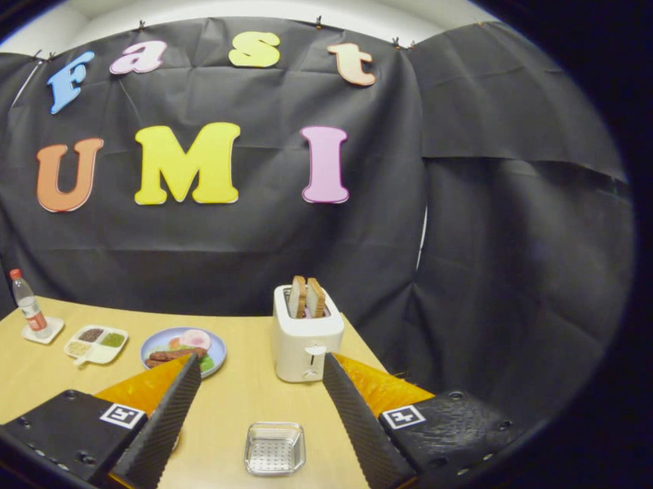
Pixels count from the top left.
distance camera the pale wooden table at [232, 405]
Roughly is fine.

approx. 339 mm

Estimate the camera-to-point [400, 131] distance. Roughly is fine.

approx. 865 mm

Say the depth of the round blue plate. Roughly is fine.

approx. 449 mm

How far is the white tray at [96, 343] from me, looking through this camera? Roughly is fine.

approx. 348 mm

